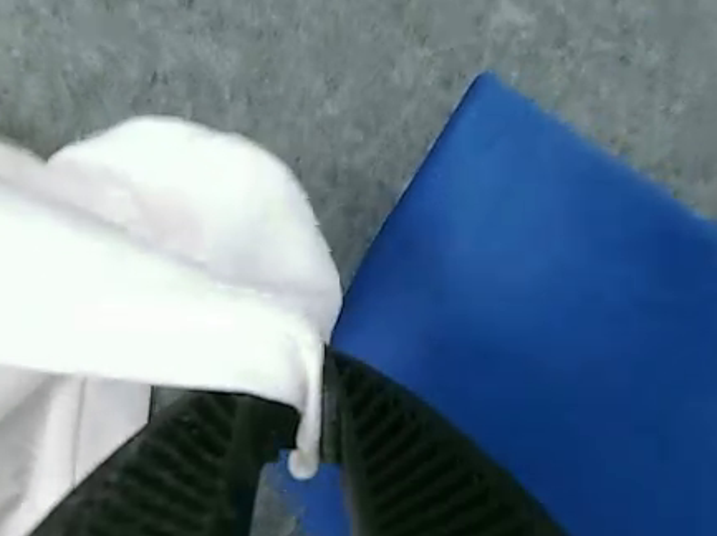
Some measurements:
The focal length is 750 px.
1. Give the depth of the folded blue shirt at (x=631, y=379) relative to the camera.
20.7cm.
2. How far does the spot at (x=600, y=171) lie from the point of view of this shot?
22.2cm.
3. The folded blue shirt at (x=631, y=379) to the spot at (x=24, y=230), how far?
15.7cm.
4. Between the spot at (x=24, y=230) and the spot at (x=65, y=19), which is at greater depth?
The spot at (x=65, y=19).
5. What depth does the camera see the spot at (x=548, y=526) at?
9.1cm.
